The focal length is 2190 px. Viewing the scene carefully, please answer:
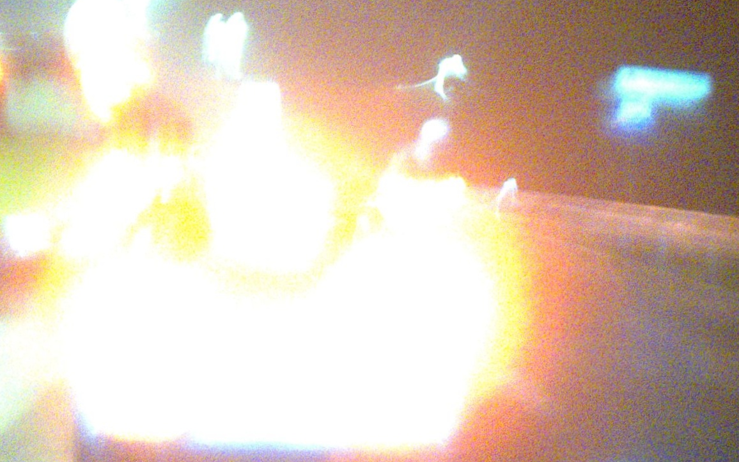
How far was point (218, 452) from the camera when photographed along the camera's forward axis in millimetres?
9016

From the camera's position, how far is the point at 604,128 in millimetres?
39858

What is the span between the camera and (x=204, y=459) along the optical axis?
9.01 meters

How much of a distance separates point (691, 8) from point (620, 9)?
1.28m

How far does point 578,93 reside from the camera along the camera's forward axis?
3989 centimetres

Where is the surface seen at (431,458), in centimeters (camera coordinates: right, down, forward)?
(26, 93, 906)

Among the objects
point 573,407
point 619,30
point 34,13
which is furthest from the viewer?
point 34,13

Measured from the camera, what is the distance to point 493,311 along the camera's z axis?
9.13m

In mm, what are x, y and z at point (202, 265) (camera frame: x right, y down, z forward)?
(-692, 141, 9072)

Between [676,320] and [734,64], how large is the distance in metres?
4.70

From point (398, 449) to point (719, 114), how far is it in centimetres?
3178

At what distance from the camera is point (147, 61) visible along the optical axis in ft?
90.0

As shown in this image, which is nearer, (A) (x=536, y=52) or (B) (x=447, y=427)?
(B) (x=447, y=427)

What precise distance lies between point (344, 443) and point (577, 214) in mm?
31400

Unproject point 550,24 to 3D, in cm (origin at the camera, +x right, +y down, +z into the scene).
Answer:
(328, -373, 3990)

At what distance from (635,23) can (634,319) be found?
5.32 meters

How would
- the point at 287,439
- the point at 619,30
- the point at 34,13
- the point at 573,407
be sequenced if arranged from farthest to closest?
1. the point at 34,13
2. the point at 619,30
3. the point at 573,407
4. the point at 287,439

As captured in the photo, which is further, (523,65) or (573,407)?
(523,65)

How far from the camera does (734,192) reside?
131 ft

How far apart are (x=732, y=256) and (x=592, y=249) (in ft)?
18.5

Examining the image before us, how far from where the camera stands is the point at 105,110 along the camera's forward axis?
1078 inches

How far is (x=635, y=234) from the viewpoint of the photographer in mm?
40169

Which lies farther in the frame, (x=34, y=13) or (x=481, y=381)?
(x=34, y=13)
